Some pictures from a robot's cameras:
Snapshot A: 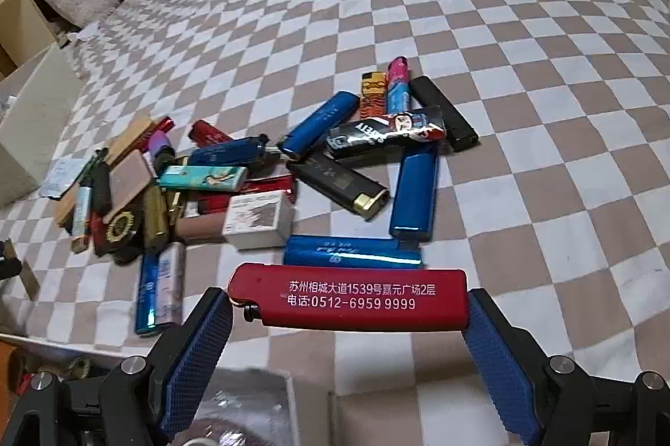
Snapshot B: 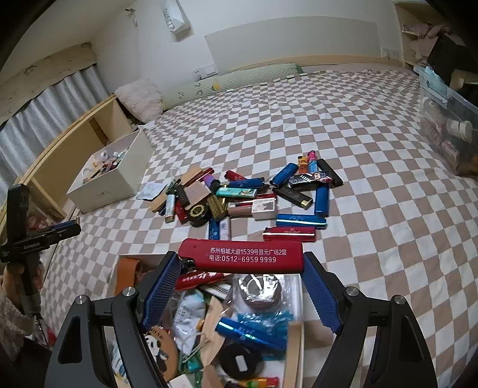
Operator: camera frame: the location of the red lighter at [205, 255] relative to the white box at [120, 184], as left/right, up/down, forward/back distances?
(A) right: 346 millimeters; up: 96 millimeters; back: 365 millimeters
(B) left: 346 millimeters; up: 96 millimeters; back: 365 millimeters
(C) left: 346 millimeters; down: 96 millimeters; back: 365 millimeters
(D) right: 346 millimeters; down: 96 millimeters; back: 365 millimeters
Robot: (D)
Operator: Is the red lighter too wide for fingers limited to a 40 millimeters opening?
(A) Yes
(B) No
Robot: (B)
